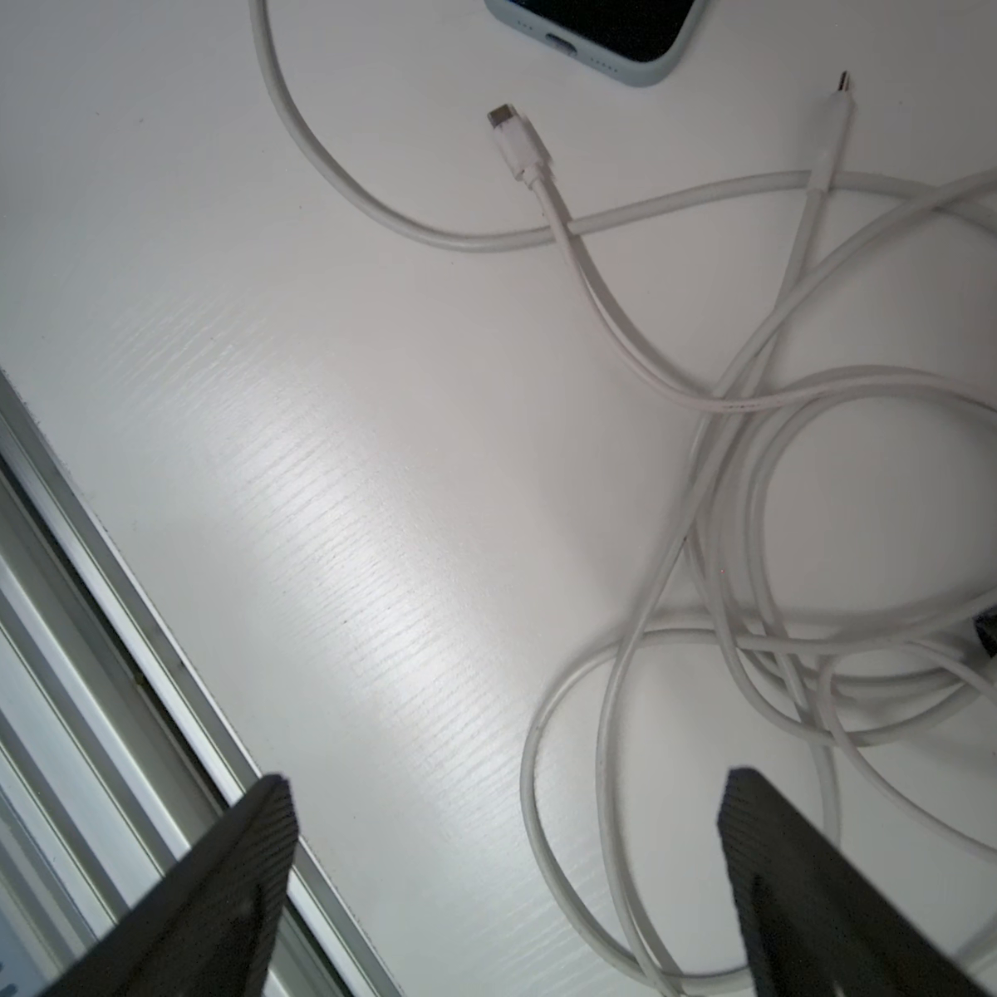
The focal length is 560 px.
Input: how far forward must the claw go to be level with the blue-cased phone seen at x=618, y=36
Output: about 174 millimetres
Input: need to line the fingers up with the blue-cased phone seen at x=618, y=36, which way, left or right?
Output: right
